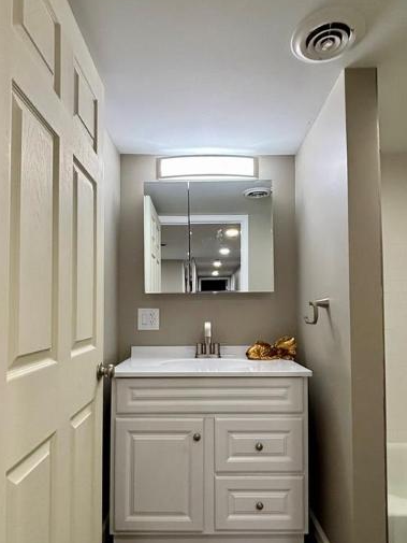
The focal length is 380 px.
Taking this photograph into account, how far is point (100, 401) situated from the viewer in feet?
4.43

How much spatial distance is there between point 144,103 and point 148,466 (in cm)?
166

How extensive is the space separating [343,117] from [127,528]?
1.99 m

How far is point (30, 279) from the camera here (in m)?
0.83

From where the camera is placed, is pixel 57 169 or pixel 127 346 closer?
pixel 57 169

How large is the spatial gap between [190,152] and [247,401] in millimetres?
1490

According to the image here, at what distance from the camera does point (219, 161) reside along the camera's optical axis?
2410mm

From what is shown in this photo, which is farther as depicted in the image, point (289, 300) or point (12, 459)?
point (289, 300)

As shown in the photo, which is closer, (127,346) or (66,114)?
(66,114)

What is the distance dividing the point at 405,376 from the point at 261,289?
38.0 inches

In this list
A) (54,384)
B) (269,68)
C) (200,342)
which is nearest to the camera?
(54,384)

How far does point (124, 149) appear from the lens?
2.38 meters

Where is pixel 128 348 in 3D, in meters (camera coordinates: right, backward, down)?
(-0.47, -2.37, 0.49)

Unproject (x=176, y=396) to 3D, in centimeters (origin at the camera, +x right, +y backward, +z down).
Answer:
(-12, -175, 58)

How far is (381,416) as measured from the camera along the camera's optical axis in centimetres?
143

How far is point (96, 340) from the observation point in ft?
4.35

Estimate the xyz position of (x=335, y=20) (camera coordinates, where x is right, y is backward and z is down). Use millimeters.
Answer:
(436, -1340, -820)

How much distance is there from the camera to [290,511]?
167 centimetres

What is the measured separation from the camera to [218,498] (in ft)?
5.50

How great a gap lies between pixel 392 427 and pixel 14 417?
2139 millimetres

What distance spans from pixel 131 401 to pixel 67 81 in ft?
4.25

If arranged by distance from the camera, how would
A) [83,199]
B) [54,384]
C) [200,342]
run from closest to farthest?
[54,384], [83,199], [200,342]

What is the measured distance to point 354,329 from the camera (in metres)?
1.48
